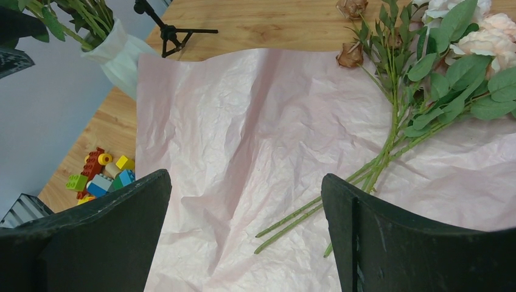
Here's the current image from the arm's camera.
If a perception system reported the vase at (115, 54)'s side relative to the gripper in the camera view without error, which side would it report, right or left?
Left.

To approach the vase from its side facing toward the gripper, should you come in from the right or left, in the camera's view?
Right.

